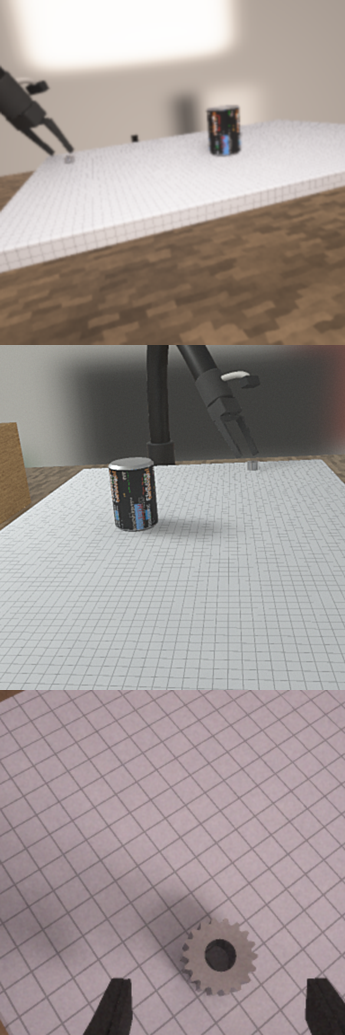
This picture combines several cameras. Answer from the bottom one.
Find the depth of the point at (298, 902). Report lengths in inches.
7.8 in
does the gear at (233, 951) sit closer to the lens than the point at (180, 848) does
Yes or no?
Yes
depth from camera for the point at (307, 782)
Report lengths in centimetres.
21.9 cm
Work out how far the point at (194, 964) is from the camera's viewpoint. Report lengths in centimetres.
16.8 cm
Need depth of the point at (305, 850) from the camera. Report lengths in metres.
0.206 m
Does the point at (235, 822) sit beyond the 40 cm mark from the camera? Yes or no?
No
